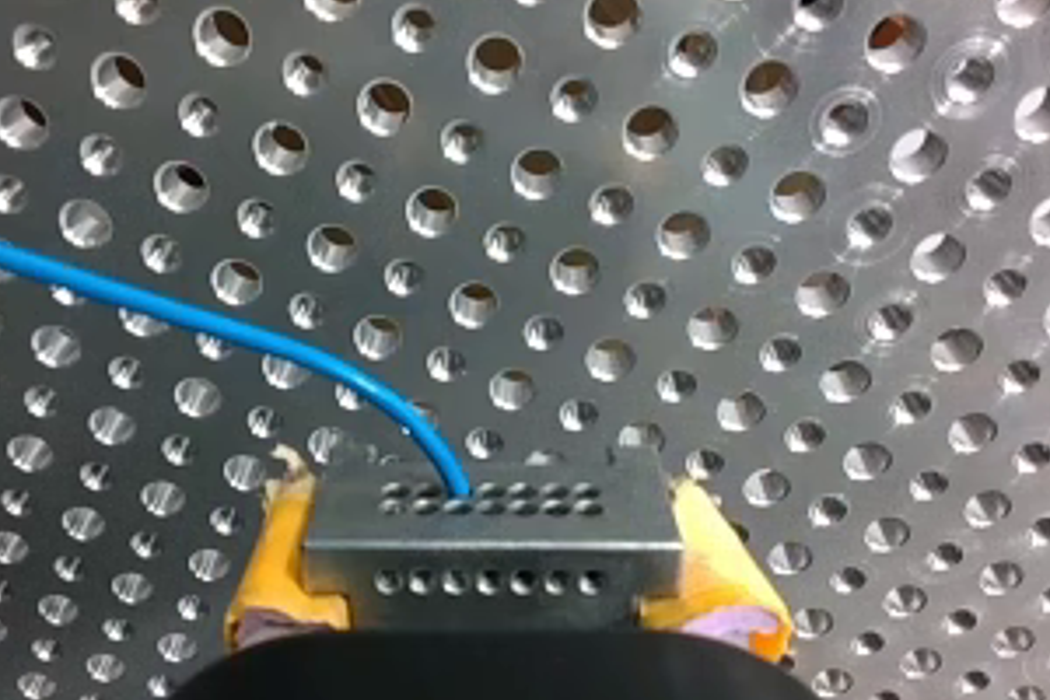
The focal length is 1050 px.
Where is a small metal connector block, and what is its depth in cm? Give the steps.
Position in the image: (537, 554)
Opposite edges: (304, 556), (678, 537)
Size in pixels = √((678 - 304)² + (556 - 537)²) = 374 px
Physical size ≈ 3.8 cm
Depth = focal length · physical size / size in pixels = 1050 · 3.8 / 374 = 10.7 cm
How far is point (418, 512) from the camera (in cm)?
11.3
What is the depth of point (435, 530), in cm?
11.0
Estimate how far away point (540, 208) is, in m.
0.186
